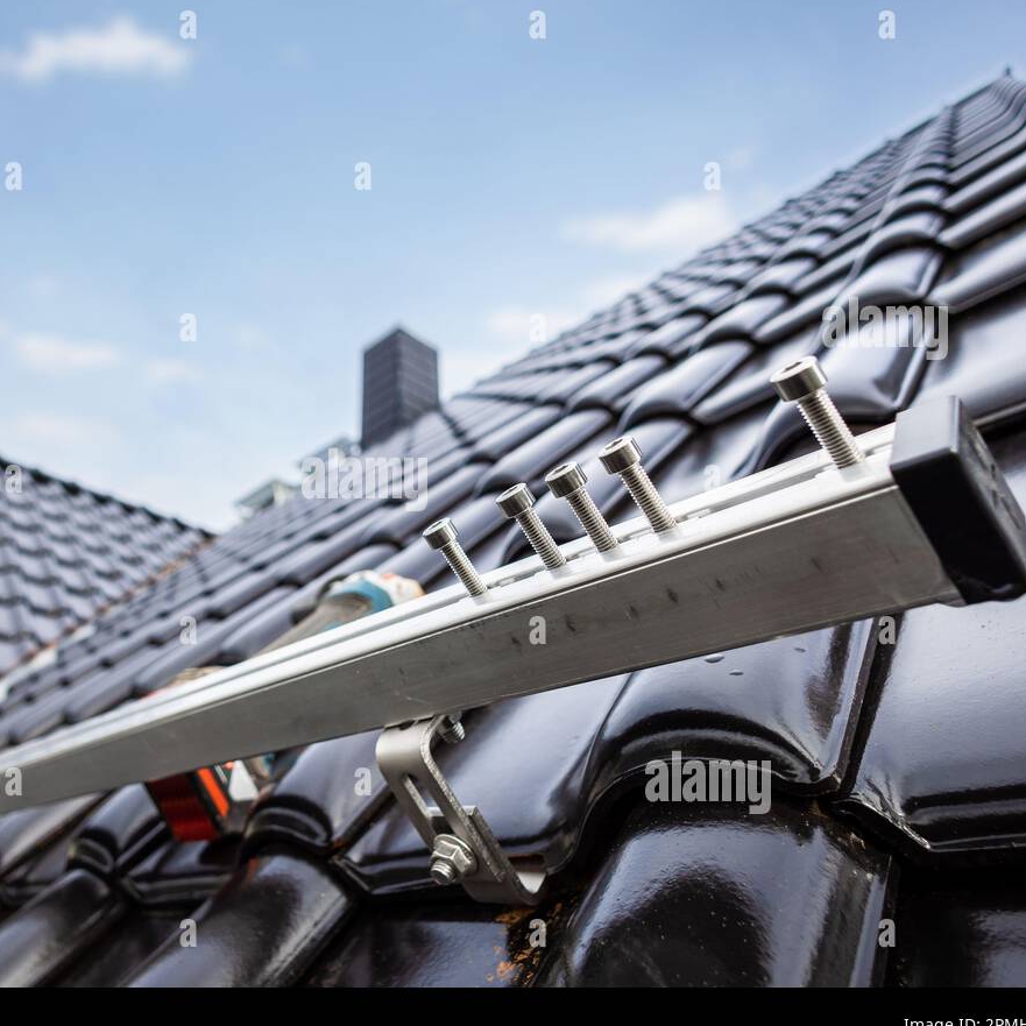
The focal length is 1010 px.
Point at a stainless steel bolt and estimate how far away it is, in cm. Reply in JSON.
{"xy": [818, 410], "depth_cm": 24.7}
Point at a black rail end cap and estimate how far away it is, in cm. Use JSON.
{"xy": [961, 501], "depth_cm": 21.9}
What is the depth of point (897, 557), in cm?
23.4
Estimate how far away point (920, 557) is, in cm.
23.1
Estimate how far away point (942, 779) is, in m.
0.272
